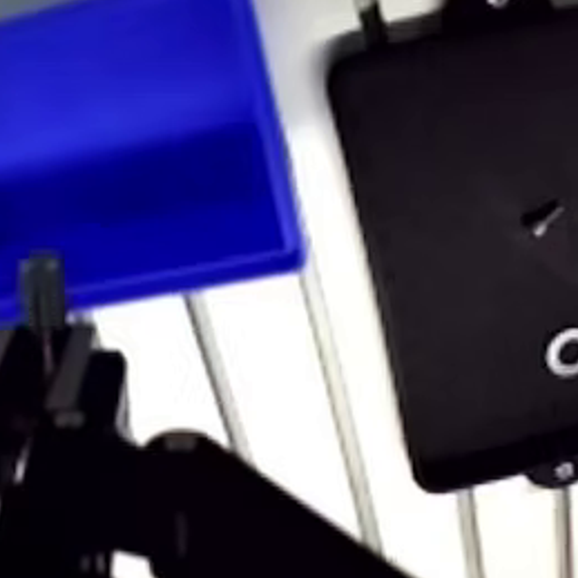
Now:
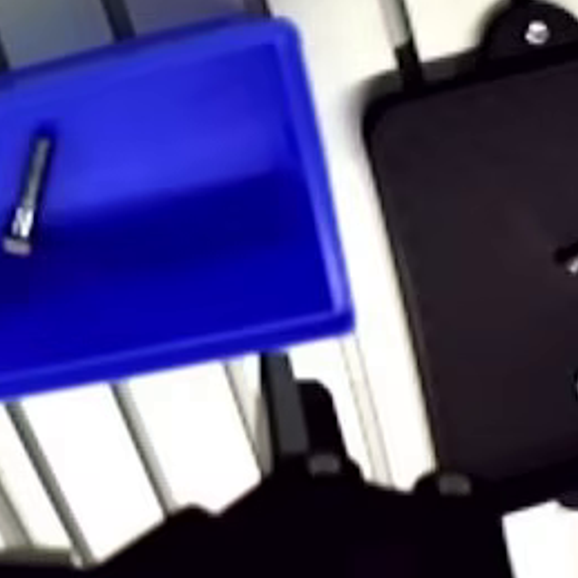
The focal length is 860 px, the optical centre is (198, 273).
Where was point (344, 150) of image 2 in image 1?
[309, 107]
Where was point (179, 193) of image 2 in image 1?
[149, 145]
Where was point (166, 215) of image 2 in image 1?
[136, 166]
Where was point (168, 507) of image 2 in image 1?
hidden
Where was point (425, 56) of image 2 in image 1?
[389, 19]
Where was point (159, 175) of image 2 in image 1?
[130, 127]
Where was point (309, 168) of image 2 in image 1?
[259, 108]
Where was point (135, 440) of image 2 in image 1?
hidden
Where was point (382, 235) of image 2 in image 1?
[347, 193]
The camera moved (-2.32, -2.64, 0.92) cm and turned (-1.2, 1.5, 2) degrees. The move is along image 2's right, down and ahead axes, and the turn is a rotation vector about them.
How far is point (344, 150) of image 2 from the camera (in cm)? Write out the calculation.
Same point in image 1: (309, 107)
Lens distortion: small
With the camera's turn undone = (309, 107) rotated by (1.2, -1.5, -2) degrees = (280, 85)
Parallax in y = 85 − 150 = -65 px
Pixels from centre = 85 − 273 = -188 px
Depth = (focal length × move down − pixels from centre × move ahead) ÷ parallax = (860 × (-2.64) − (-188) × 0.92) ÷ (-65) = (-2270.4 − (-172.96)) ÷ (-65) = -2097.44 ÷ (-65) = 32.3 cm
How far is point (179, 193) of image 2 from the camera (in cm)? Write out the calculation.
Same point in image 1: (149, 145)
Lens distortion: small
With the camera's turn undone = (149, 145) rotated by (1.2, -1.5, -2) degrees = (121, 128)
Parallax in y = 128 − 193 = -65 px
Pixels from centre = 128 − 273 = -145 px
Depth = (focal length × move down − pixels from centre × move ahead) ÷ parallax = (860 × (-2.64) − (-145) × 0.92) ÷ (-65) = (-2270.4 − (-133.4)) ÷ (-65) = -2137 ÷ (-65) = 32.9 cm
